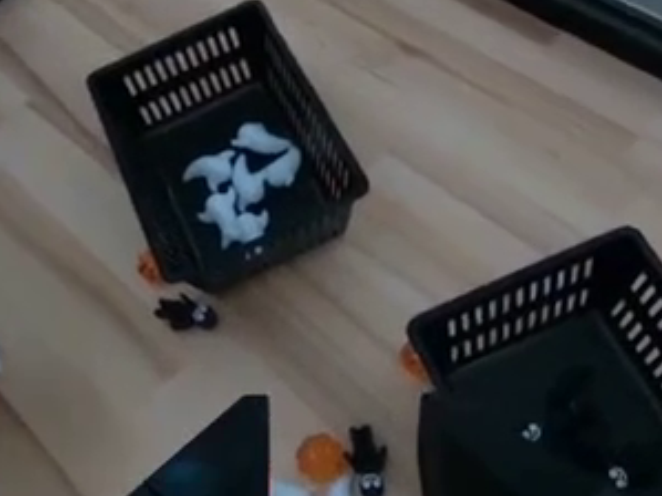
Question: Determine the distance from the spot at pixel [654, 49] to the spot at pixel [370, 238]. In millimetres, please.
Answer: 193 millimetres

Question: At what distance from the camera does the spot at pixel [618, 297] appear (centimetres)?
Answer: 35.7 centimetres

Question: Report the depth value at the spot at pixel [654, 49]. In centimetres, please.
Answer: 43.1 centimetres

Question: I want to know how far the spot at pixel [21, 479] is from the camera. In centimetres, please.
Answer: 36.5 centimetres

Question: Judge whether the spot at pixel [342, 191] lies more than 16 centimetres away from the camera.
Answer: yes

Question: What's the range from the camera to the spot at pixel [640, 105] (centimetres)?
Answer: 43.1 centimetres

